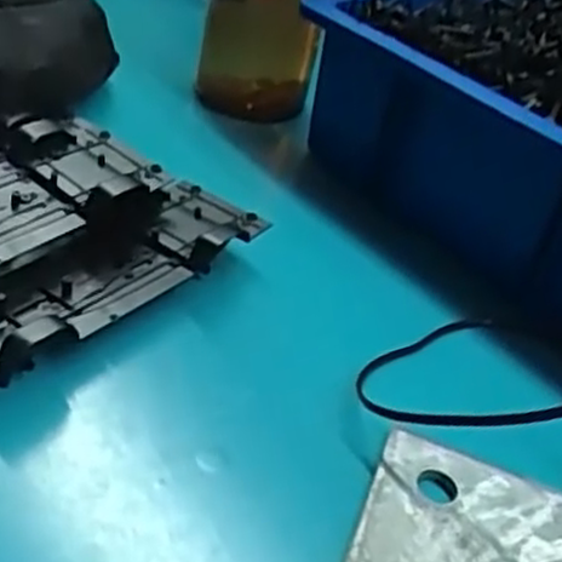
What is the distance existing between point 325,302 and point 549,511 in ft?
0.541

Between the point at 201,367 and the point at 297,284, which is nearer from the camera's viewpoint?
the point at 201,367

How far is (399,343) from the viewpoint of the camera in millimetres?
494

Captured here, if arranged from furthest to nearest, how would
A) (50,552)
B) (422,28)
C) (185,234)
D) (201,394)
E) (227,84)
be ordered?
(227,84) → (422,28) → (185,234) → (201,394) → (50,552)

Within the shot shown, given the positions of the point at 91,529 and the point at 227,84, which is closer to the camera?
the point at 91,529

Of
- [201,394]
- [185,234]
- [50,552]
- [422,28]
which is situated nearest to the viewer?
[50,552]

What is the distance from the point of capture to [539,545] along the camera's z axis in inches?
15.73

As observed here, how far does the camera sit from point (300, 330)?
1.601 ft

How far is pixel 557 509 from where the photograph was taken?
1.360ft

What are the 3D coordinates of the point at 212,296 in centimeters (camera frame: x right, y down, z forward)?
(-3.9, 0.8, 49.8)

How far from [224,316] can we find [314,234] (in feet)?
0.383

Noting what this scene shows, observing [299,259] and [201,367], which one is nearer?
[201,367]

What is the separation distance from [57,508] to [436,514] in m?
0.166

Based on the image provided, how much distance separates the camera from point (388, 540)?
0.383 meters

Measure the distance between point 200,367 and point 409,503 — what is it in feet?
0.398

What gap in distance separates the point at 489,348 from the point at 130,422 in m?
0.214

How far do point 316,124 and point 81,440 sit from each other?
0.321m

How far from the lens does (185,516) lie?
1.244 ft

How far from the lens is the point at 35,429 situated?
405mm

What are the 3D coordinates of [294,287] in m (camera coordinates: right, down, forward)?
(0.008, 0.004, 0.521)

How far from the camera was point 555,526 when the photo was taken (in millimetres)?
408

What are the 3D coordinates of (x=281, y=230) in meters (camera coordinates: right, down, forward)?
(0.000, -0.033, 0.568)

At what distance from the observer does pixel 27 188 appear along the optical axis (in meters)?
0.470
